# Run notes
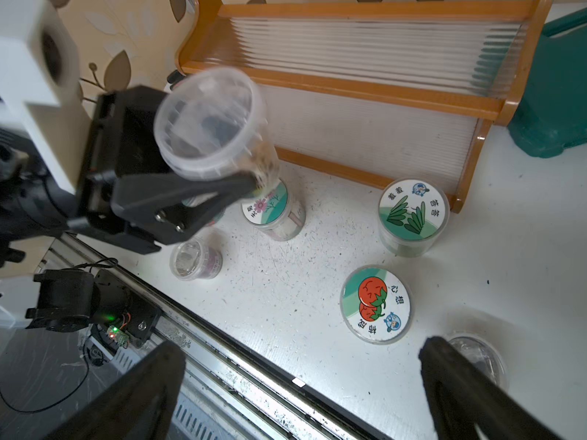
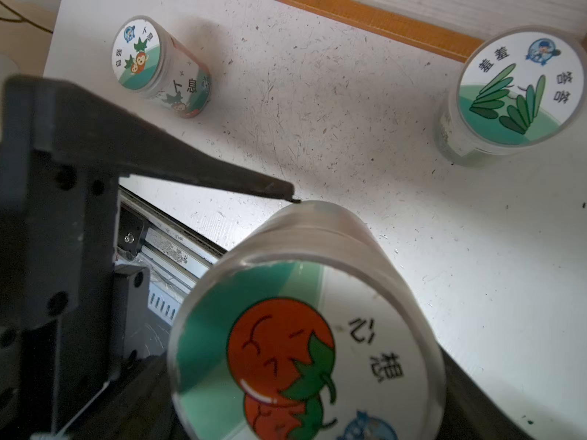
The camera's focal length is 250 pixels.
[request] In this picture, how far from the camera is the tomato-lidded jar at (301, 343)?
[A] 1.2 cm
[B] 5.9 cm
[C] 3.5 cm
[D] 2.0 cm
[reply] B
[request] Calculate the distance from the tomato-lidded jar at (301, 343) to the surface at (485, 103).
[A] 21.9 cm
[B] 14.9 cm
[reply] A
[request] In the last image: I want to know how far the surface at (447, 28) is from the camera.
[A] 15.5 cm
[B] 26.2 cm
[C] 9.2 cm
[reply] B
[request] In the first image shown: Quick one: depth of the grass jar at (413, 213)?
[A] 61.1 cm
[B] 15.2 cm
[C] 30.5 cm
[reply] C
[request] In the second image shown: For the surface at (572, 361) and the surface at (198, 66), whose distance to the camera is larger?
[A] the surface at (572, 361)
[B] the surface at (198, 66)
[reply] B
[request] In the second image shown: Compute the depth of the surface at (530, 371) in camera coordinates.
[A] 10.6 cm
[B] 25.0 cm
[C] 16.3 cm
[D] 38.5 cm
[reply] B
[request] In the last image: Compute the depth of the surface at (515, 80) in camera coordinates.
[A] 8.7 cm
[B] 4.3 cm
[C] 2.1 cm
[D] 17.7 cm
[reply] D
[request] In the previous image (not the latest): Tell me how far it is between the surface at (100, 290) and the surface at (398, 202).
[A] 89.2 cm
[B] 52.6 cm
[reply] B
